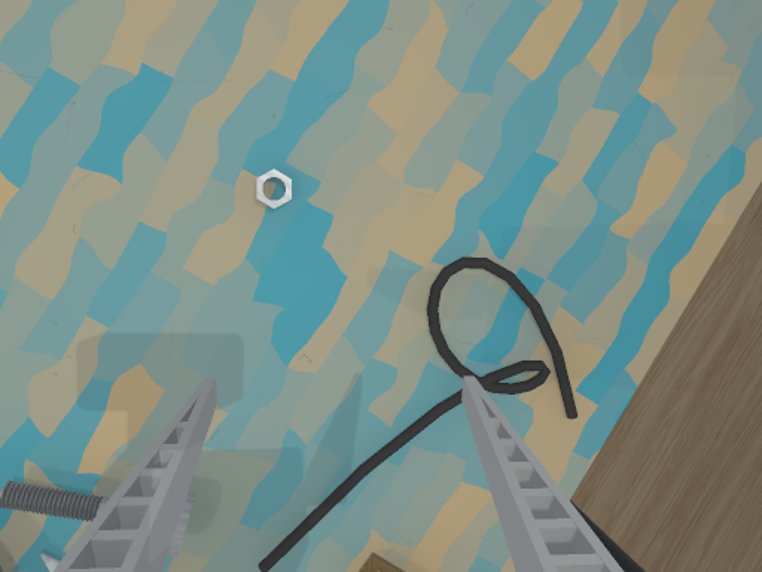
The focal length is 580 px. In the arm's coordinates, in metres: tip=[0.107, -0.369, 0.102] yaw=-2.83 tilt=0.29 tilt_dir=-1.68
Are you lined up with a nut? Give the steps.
Nut: pixel (274, 176)
Spot straight below the gripper: (312, 318)
Offset right in the image ≈ -0.018 m
Offset up in the image ≈ 0.069 m
Image right, in the arm's axes = (cos(yaw), sin(yaw)) = (cos(-2.83), sin(-2.83)) = (-0.952, -0.307)
Image up, in the arm's axes = (-sin(yaw), cos(yaw)) = (0.307, -0.952)
Move = offset right · image right + offset up · image up = -0.018 · (-0.952, -0.307) + 0.069 · (0.307, -0.952) = (0.038, -0.060) m
New position = tip + move = (0.107, -0.369) + (0.038, -0.060) = (0.145, -0.429) m
Distance to move = √(0.038² + (-0.060)²) = 0.071 m
Lined up (within 0.02 m)? 0.071 ≥ 0.02, so no
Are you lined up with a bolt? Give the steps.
Bolt: pixel (75, 505)
Spot straight below the gripper: (312, 318)
Offset right in the image ≈ -0.108 m
Offset up in the image ≈ -0.080 m
Image right, in the arm's axes = (cos(yaw), sin(yaw)) = (cos(-2.83), sin(-2.83)) = (-0.952, -0.307)
Image up, in the arm's axes = (-sin(yaw), cos(yaw)) = (0.307, -0.952)
Move = offset right · image right + offset up · image up = -0.108 · (-0.952, -0.307) + (-0.080) · (0.307, -0.952) = (0.078, 0.109) m
New position = tip + move = (0.107, -0.369) + (0.078, 0.109) = (0.185, -0.260) m
Distance to move = √(0.078² + 0.109²) = 0.134 m
Lined up (within 0.02 m)? 0.134 ≥ 0.02, so no
